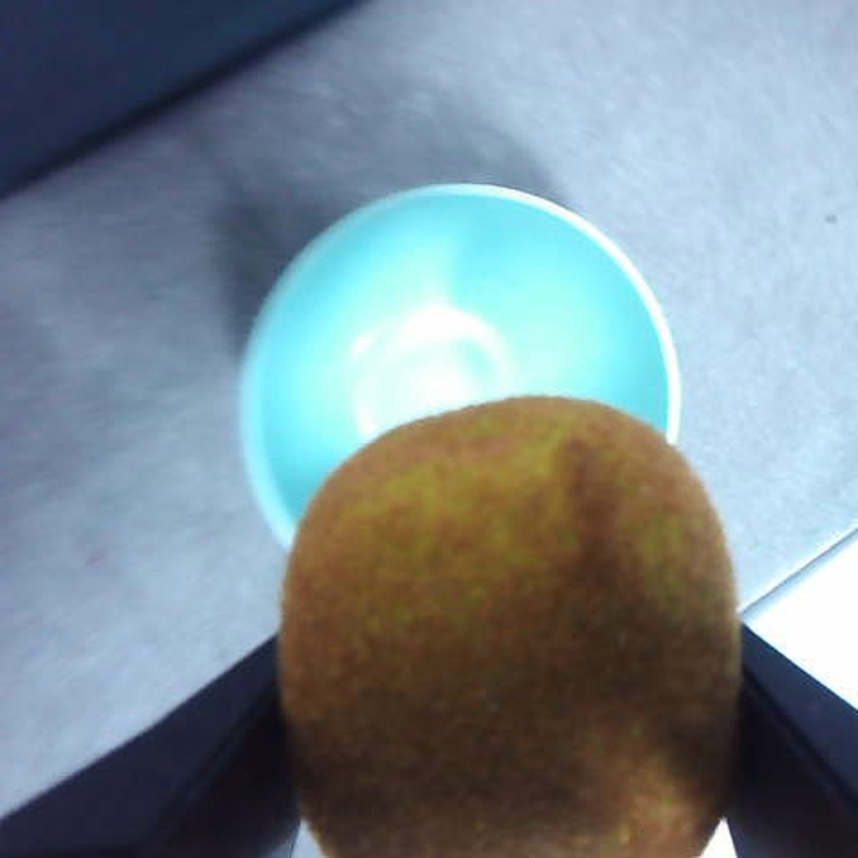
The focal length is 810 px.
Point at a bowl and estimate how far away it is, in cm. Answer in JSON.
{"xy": [342, 358], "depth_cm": 26.7}
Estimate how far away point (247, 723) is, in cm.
8.9
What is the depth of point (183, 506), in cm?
26.0
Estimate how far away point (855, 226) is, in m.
0.310
